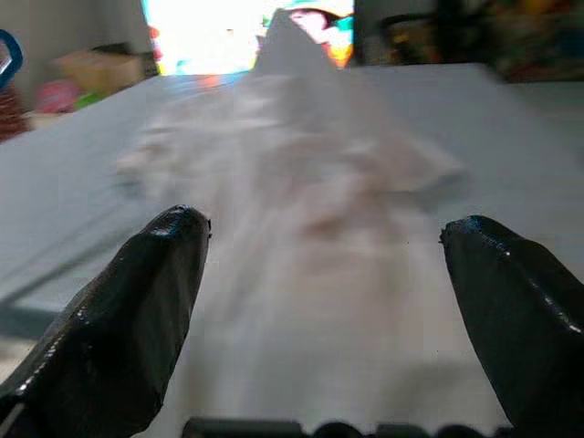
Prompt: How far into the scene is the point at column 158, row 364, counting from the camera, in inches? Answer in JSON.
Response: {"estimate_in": 2.8}

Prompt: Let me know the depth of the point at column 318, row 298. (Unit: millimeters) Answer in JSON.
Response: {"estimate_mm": 202}

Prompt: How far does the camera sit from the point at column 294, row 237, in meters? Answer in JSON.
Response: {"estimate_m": 0.236}

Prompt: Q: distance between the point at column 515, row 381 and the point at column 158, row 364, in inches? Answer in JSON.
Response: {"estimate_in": 2.7}

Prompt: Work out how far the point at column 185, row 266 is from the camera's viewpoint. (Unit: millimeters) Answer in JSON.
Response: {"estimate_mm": 83}

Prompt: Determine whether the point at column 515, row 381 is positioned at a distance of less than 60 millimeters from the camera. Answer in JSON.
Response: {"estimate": false}

